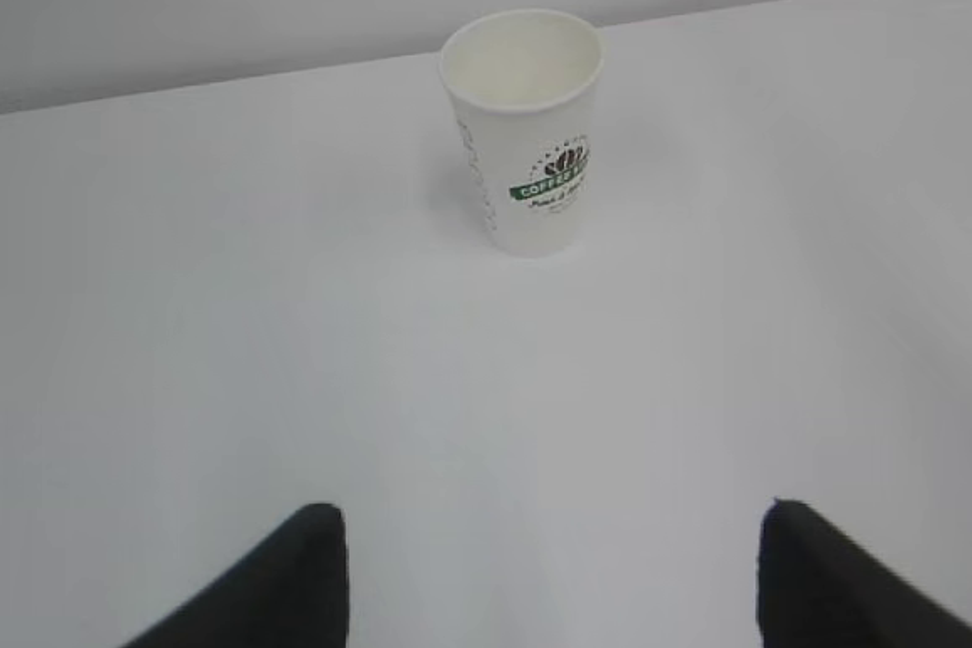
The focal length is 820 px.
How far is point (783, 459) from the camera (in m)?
0.404
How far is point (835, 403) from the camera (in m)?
0.423
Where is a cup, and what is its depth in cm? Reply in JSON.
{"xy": [521, 71], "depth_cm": 47.7}
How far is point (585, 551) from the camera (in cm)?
38.0
